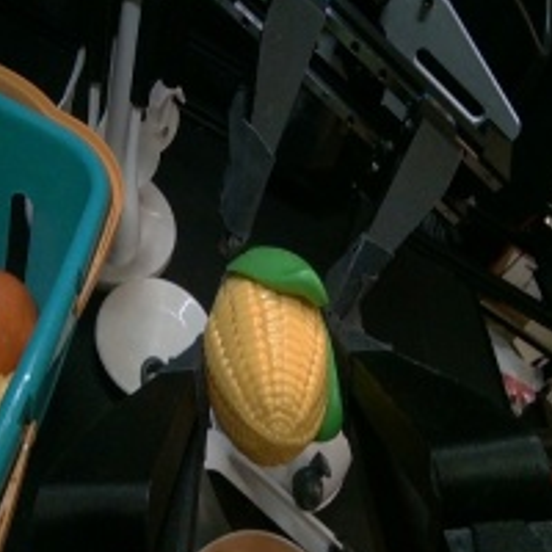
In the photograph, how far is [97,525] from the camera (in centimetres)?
6.8

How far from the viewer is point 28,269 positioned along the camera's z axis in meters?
0.285

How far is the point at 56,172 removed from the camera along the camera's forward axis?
259 mm

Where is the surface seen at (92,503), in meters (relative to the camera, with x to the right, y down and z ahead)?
(-0.030, 0.028, 0.069)

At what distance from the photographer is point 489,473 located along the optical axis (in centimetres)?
7.4

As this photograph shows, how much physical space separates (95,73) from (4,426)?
0.741 ft

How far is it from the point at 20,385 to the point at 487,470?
155 mm

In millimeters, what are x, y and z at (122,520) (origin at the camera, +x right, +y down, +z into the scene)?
(-25, 30, 68)

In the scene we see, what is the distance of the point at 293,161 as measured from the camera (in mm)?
595

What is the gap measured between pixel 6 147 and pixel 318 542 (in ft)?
0.895

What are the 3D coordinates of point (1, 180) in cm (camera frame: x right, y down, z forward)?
(-17.3, -4.5, 26.5)

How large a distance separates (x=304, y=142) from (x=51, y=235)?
0.383 metres

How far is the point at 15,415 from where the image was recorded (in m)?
0.150

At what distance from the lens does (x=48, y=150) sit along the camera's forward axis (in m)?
0.256

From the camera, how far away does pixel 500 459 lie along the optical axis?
0.075 m

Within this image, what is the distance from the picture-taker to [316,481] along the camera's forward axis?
273mm
